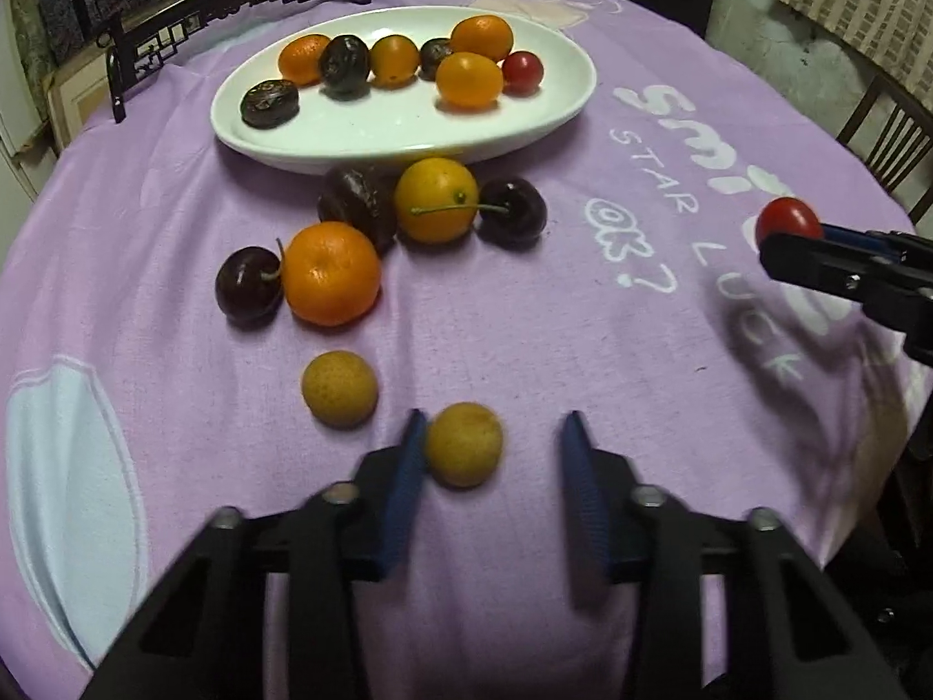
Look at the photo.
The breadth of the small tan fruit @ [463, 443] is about 2 cm.
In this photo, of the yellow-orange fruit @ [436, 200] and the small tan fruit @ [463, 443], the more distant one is the yellow-orange fruit.
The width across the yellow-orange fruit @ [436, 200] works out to 3 cm.
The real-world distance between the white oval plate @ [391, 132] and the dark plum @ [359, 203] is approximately 9 cm.
